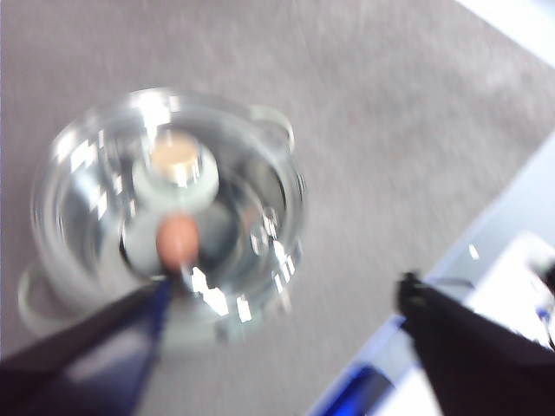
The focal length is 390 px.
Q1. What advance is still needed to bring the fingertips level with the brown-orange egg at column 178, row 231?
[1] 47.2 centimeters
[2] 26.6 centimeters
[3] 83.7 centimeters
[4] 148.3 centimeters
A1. 2

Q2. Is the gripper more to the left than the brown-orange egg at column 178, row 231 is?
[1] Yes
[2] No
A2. 2

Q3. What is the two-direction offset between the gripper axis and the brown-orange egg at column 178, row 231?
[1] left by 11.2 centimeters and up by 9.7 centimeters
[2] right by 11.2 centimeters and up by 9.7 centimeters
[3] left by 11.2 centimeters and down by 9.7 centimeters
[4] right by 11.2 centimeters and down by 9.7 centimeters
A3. 3

